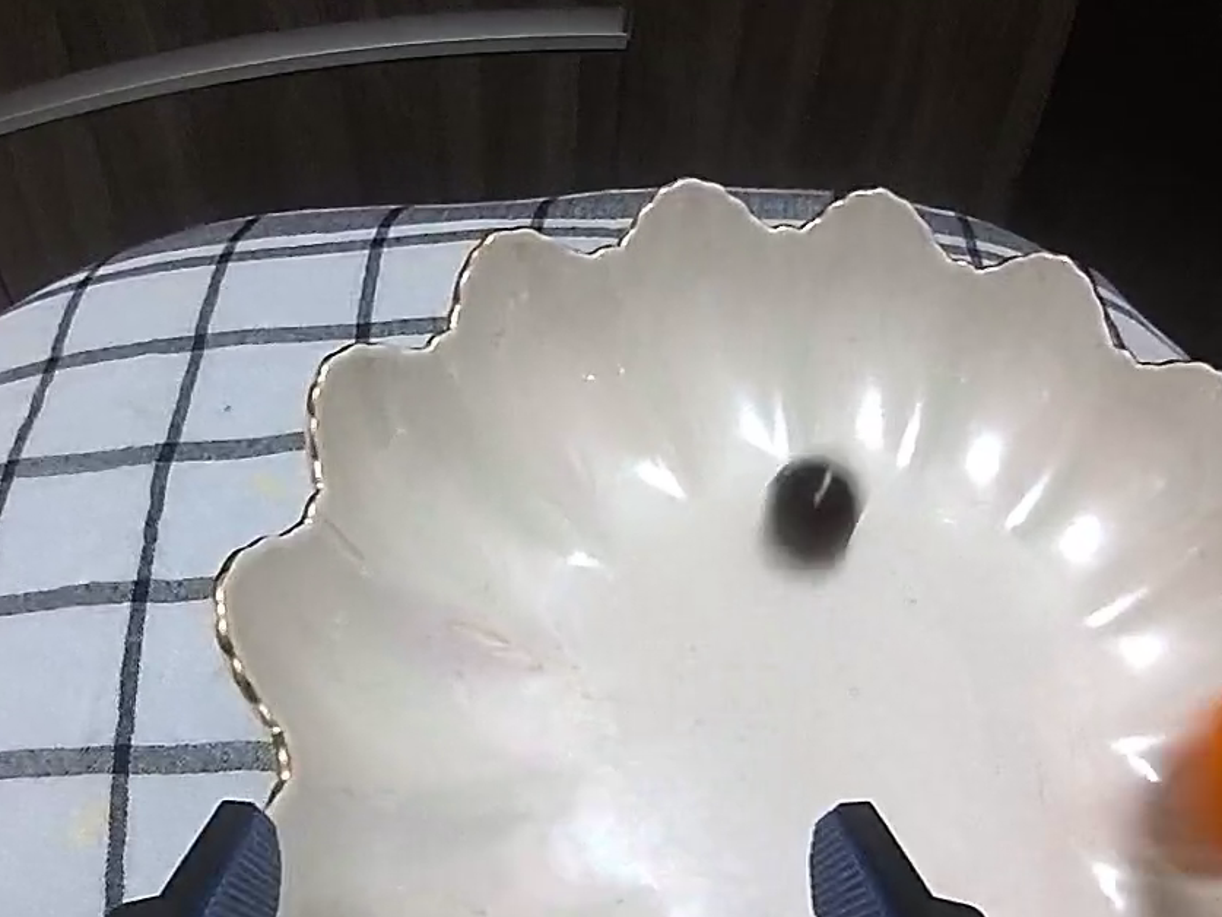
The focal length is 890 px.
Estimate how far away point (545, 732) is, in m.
0.22
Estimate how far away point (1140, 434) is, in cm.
22.5
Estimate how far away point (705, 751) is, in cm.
21.7
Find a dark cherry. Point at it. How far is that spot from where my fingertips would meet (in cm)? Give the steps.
Where the fingertips would meet: pixel (544, 817), depth: about 13.1 cm
Dark cherry: pixel (811, 501), depth: about 24.9 cm
Ahead = object depth - fingertip depth = 24.9 - 13.1 = 11.8 cm
Right of the fingertips: about 7.7 cm
Down from the fingertips: about -5.9 cm
Total distance = sqrt(ahead^2 + right^2 + down^2) = sqrt(11.8^2 + 7.7^2 + (-5.9)^2) = 15.3 cm
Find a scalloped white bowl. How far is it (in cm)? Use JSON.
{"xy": [567, 719], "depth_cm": 22.0}
